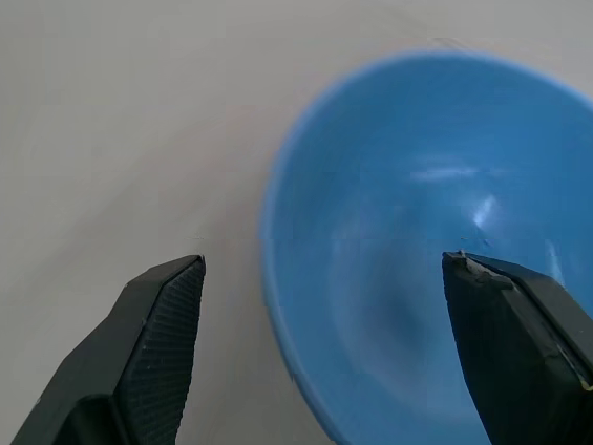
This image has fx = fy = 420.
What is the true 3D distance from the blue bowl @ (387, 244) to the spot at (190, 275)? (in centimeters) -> 7.7
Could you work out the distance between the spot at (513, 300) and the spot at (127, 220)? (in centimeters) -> 12.7
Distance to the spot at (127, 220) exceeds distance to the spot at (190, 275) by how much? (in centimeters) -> 5.9
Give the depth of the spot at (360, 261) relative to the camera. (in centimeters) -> 13.9
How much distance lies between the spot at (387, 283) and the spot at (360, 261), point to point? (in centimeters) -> 1.1
